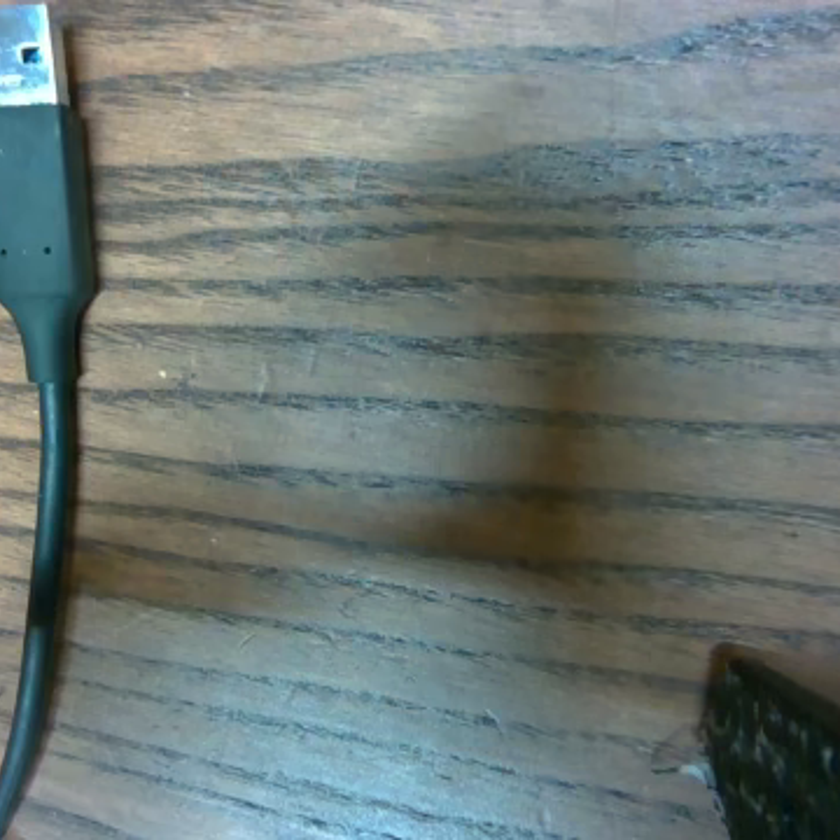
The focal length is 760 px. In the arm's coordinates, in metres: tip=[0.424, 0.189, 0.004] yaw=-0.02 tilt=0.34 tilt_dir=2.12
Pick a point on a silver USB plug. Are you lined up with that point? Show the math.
Silver USB plug: at (33, 66)
Where the gripper would land: (361, 652)
Offset right in the image ≈ -0.043 m
Offset up in the image ≈ 0.079 m
Image right, in the arm's axes = (cos(yaw), sin(yaw)) = (cos(-0.02), sin(-0.02)) = (1.000, -0.020)
Image up, in the arm's axes = (-sin(yaw), cos(yaw)) = (0.020, 1.000)
Move = offset right * image right + offset up * image up = -0.043 * (1.000, -0.020) + 0.079 * (0.020, 1.000) = (-0.041, 0.080) m
New position = tip + move = (0.424, 0.189) + (-0.041, 0.080) = (0.383, 0.269) m
Length of the move = sqrt((-0.041)^2 + 0.080^2) = 0.090 m
Lined up (within 0.02 m)? 0.090 >= 0.02, so no
